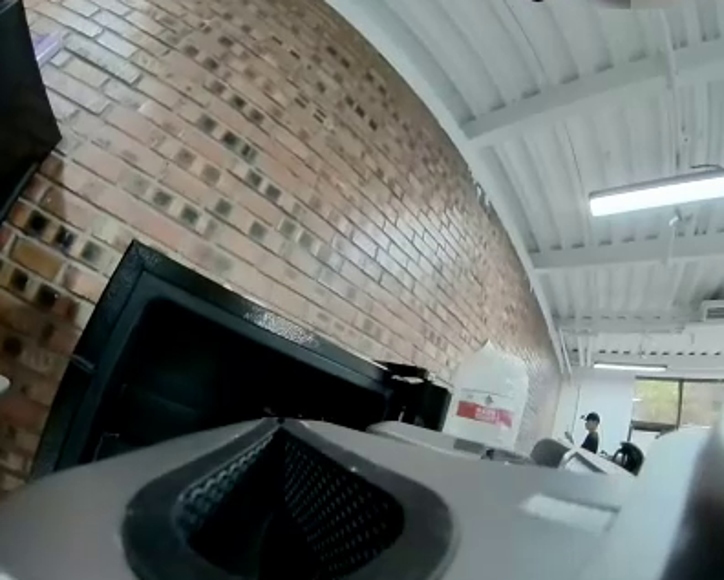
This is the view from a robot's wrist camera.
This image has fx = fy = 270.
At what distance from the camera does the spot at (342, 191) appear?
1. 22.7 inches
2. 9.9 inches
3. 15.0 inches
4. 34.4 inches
4

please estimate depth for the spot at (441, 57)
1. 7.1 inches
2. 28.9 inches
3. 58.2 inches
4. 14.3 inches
3

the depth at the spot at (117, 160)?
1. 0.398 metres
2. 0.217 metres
1

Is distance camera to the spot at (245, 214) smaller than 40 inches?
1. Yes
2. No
1

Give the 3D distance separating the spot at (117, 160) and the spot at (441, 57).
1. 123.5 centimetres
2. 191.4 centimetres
2

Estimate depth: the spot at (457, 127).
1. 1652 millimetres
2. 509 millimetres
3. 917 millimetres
1

